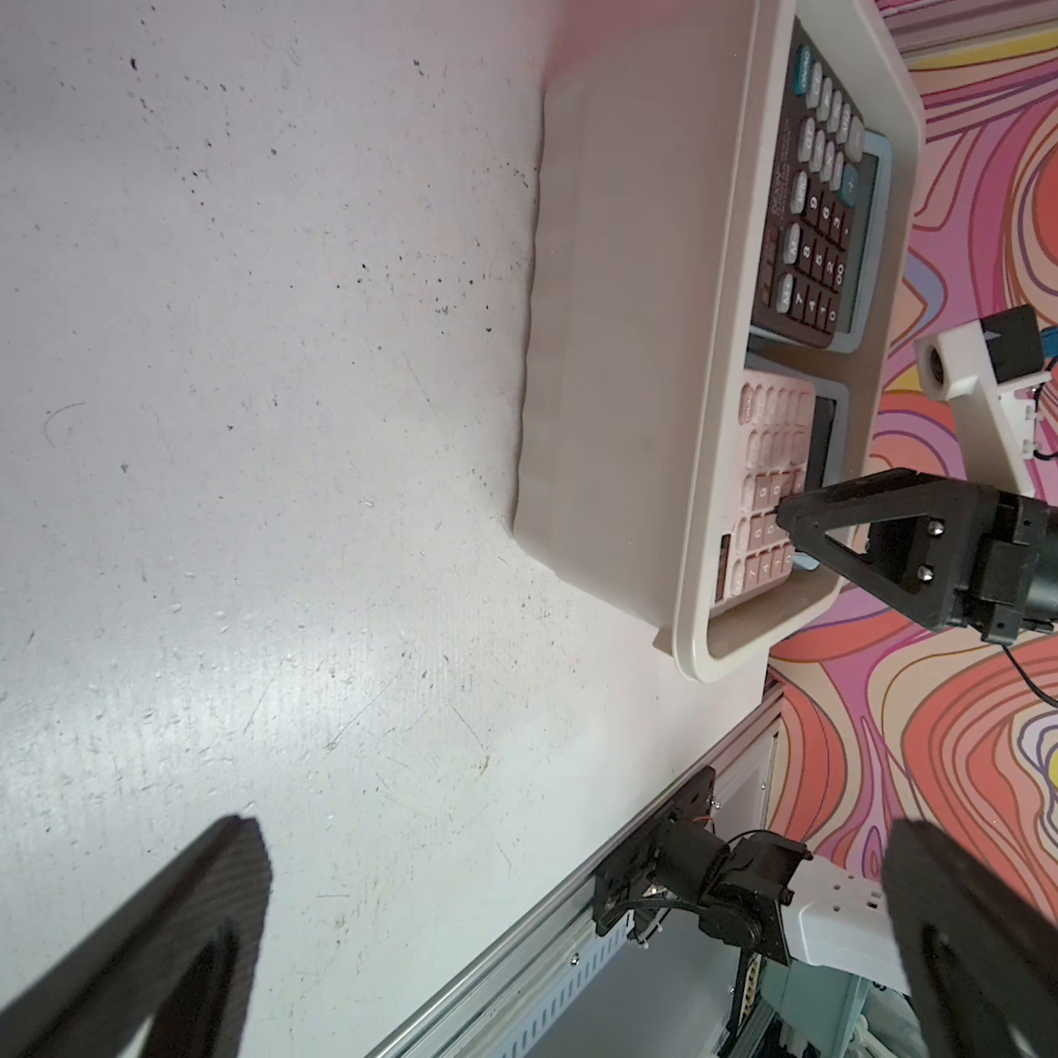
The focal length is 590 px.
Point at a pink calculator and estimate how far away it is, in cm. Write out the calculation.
Pixel: (776, 398)
Endpoints: (753, 595), (780, 375)
Size in the image = sqrt((780 - 753)**2 + (595 - 375)**2) = 222 px
Actual size ~ 11.4 cm
Depth = focal length * actual size / size in the image = 590 * 11.4 / 222 = 30.3 cm
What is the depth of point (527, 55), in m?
0.299
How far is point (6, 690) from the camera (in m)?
0.193
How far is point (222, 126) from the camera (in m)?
0.207
